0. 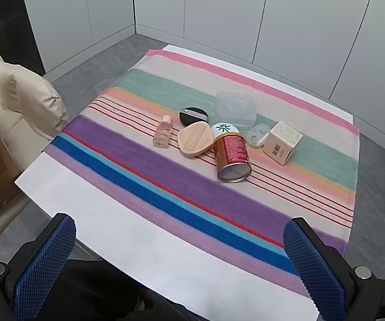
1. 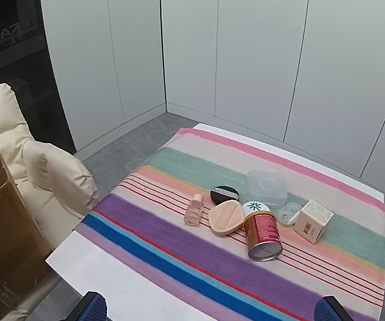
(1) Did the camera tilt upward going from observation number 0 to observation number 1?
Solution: yes
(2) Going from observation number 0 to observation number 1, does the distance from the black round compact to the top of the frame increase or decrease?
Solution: increase
